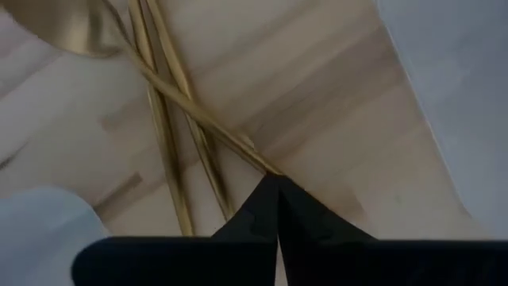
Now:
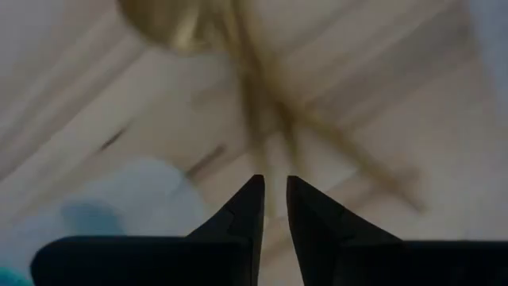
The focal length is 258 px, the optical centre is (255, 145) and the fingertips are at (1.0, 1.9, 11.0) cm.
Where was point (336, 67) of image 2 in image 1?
[263, 87]
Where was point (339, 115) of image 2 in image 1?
[268, 141]
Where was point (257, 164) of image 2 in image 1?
[177, 196]
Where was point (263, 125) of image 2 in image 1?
[182, 154]
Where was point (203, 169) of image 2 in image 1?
[116, 202]
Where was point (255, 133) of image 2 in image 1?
[174, 162]
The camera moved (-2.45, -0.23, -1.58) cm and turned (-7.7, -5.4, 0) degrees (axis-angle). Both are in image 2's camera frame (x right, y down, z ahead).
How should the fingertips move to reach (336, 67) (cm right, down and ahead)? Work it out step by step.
Same point in image 1: (263, 87)
Lens distortion: small
Corrected for the turn = (263, 87) rotated by (7.7, 5.4, 0) degrees = (288, 49)
Disparity in x = 288 - 336 = -48 px
Pixels from centre = 288 - 255 = 33 px
Depth = (focal length · move right - pixels from centre · move ahead) / disparity = (258 · (-2.45) - 33 · (-1.58)) / (-48) = (-632.1 - (-52.14)) / (-48) = -579.96 / (-48) = 12.1 cm
Right of the camera = (x - centre x) · depth / focal length = (336 - 255) · 12.1 / 258 = 3.8 cm
Down from the camera = (y - centre y) · depth / focal length = (67 - 145) · 12.1 / 258 = -3.7 cm
From the fingertips = (right, down, depth) - fingertips = (3.8, -3.7, 12.1) - (1.0, 1.9, 11.0) = (2.8, -5.6, 1.1) cm
Would closing now pinch that exact spot? no
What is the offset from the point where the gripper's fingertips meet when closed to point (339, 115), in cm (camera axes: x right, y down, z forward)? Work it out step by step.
Same point in image 1: (268, 141)
Lens distortion: small
Corrected for the turn = (268, 141) rotated by (7.7, 5.4, 0) degrees = (293, 106)
Disparity in x = 293 - 339 = -46 px
Pixels from centre = 293 - 255 = 38 px
Depth = (focal length · move right - pixels from centre · move ahead) / disparity = (258 · (-2.45) - 38 · (-1.58)) / (-46) = (-632.1 - (-60.04)) / (-46) = -572.06 / (-46) = 12.4 cm
Right of the camera = (x - centre x) · depth / focal length = (339 - 255) · 12.4 / 258 = 4.0 cm
Down from the camera = (y - centre y) · depth / focal length = (115 - 145) · 12.4 / 258 = -1.4 cm
From the fingertips = (right, down, depth) - fingertips = (4.0, -1.4, 12.4) - (1.0, 1.9, 11.0) = (3.0, -3.3, 1.4) cm
Would closing now pinch that exact spot? no
